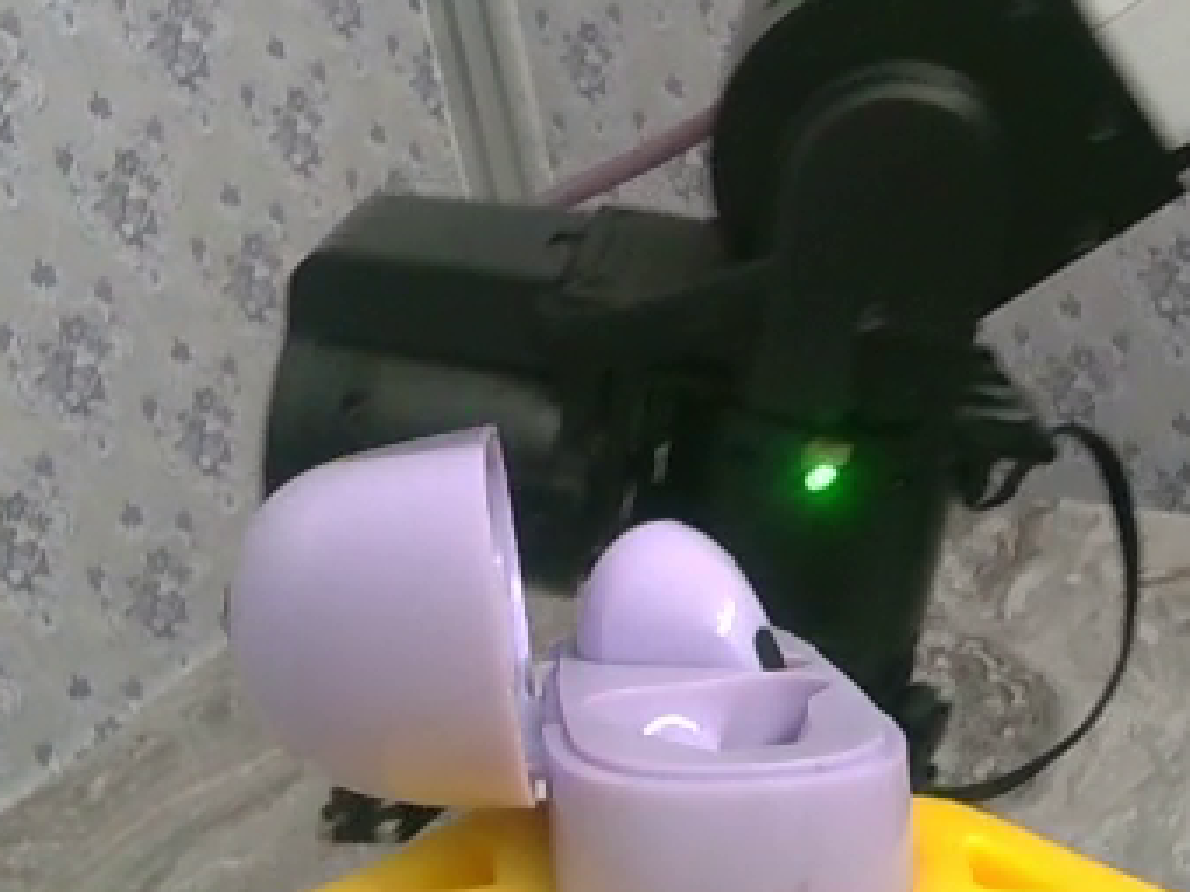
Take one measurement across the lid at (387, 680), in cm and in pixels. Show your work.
Physical span: about 1.9 cm
Edges: (351, 461), (408, 802)
Span in pixels = sqrt((408 - 351)^2 + (802 - 461)^2) = 346 px
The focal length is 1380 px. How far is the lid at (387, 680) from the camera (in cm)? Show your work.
Depth = focal length * physical span / span in pixels = 1380 * 1.9 / 346 = 7.6 cm
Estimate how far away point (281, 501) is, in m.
0.078
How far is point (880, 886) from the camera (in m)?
0.071
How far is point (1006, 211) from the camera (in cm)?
20.1
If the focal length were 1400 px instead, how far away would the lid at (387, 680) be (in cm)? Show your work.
Depth = focal length * physical span / span in pixels = 1400 * 1.9 / 346 = 7.7 cm
